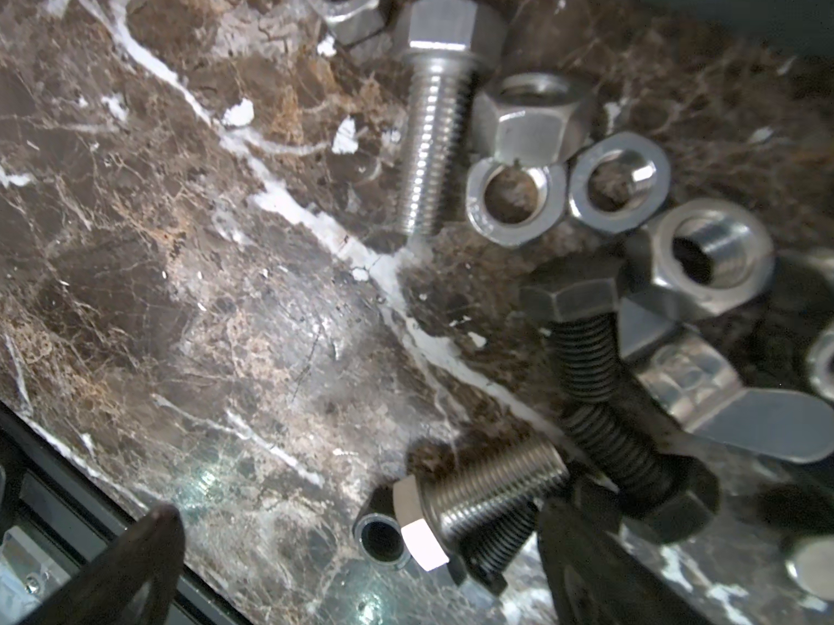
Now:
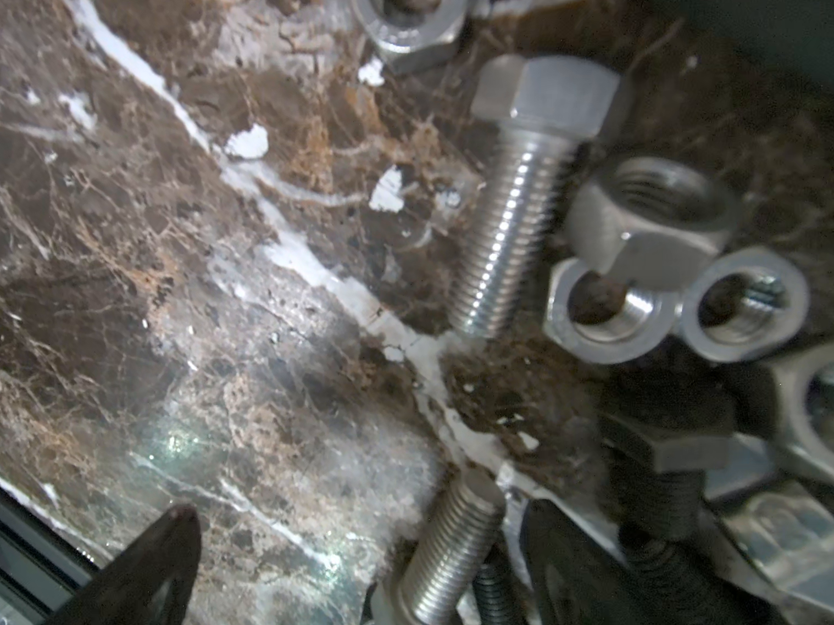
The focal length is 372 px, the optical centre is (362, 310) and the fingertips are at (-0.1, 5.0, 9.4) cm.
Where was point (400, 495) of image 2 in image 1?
[376, 406]
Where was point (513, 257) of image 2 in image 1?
[435, 162]
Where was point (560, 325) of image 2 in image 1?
[477, 215]
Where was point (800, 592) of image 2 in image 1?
[707, 432]
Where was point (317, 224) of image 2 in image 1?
[294, 172]
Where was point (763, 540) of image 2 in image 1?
[668, 385]
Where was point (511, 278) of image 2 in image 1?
[436, 179]
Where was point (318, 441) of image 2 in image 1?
[304, 363]
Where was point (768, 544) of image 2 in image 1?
[672, 387]
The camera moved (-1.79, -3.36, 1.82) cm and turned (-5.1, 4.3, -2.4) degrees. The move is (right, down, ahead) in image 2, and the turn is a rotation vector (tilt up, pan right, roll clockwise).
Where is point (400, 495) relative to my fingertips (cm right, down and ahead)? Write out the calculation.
In image 1: (376, 406)
Lens distortion: small
Corrected for the turn = (376, 406) rotated by (5.1, -4.3, 2.4) degrees = (345, 371)
Parallax in y = 371 − 495 = -124 px
Pixels from centre = 371 − 310 = 61 px
Depth = (focal length × move down − pixels from centre × move ahead) ÷ parallax = (372 × (-3.36) − 61 × 1.82) ÷ (-124) = (-1249.92 − 111.02) ÷ (-124) = -1360.94 ÷ (-124) = 11.0 cm
Right of the camera ≈ 1.1 cm
Down from the camera ≈ 5.1 cm
Offset = (right, down, depth) − fingertips = (1.1, 5.1, 11.0) − (-0.1, 5.0, 9.4) = (1.2, 0.1, 1.6) cm
Would the fingertips close on that exact spot? maybe
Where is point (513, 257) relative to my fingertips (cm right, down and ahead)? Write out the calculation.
In image 1: (435, 162)
Lens distortion: small
Corrected for the turn = (435, 162) rotated by (5.1, -4.3, 2.4) degrees = (416, 127)
Parallax in y = 127 − 257 = -130 px
Pixels from centre = 127 − 310 = -183 px
Depth = (focal length × move down − pixels from centre × move ahead) ÷ parallax = (372 × (-3.36) − (-183) × 1.82) ÷ (-130) = (-1249.92 − (-333.06)) ÷ (-130) = -916.86 ÷ (-130) = 7.1 cm
Right of the camera = (x − centre x) × depth ÷ focal length = (513 − 362) × 7.1 ÷ 372 = 2.9 cm
Down from the camera = (y − centre y) × depth ÷ focal length = (257 − 310) × 7.1 ÷ 372 = -1.0 cm
Offset = (right, down, depth) − fingertips = (2.9, -1.0, 7.1) − (-0.1, 5.0, 9.4) = (3.0, -6.0, -2.3) cm
Would the fingertips close on that exact spot? no
